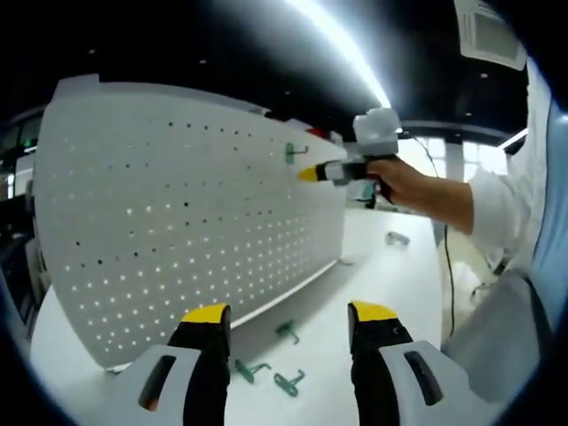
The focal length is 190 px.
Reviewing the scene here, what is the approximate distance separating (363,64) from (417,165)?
324.5 centimetres

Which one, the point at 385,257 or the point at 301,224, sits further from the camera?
the point at 385,257

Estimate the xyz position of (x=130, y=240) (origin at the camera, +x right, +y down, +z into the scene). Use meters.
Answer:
(-0.183, 0.028, 0.164)

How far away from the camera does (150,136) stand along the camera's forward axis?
0.16m

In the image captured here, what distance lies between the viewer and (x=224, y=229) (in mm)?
269

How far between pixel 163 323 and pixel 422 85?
401.5cm

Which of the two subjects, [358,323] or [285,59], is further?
[285,59]

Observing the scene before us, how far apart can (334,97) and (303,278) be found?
11.686ft

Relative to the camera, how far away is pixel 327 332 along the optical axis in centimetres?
29.1

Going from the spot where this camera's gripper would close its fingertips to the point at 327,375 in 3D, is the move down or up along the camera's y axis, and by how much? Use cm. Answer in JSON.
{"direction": "down", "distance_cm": 17.7}

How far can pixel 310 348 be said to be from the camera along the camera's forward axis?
0.25 metres

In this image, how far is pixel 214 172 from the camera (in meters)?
0.24

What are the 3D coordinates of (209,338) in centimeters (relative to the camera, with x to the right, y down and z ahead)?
(-3.6, 5.6, 6.9)

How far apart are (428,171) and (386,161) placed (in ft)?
16.44

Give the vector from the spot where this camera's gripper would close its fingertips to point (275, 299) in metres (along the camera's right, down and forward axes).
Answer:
(-0.022, 0.131, 0.262)

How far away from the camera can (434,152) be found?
140.32 inches

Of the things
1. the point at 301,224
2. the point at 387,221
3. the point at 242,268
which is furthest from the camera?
the point at 387,221

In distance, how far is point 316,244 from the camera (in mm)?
487

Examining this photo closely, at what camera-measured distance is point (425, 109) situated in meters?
2.77

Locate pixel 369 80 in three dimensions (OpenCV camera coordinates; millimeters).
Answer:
(1269, -2090, 2118)

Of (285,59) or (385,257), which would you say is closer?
(385,257)

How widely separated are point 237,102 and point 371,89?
7.537 ft

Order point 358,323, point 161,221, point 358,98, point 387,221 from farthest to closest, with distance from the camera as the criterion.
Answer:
point 358,98
point 387,221
point 161,221
point 358,323

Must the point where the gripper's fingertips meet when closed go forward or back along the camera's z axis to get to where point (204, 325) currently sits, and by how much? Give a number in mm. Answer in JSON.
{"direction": "back", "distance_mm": 46}

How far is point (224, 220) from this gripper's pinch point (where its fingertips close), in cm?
17.6

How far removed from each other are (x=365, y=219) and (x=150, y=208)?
55.21 inches

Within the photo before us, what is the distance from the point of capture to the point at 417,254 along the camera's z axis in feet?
2.06
